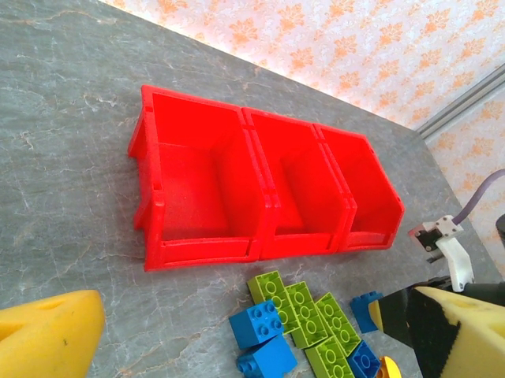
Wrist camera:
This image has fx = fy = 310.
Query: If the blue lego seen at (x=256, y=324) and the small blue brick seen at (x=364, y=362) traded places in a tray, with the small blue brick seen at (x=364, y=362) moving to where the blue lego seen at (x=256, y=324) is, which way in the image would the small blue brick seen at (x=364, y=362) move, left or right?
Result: Left
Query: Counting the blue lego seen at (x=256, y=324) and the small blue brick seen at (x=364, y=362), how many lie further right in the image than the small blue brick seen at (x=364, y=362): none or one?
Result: None
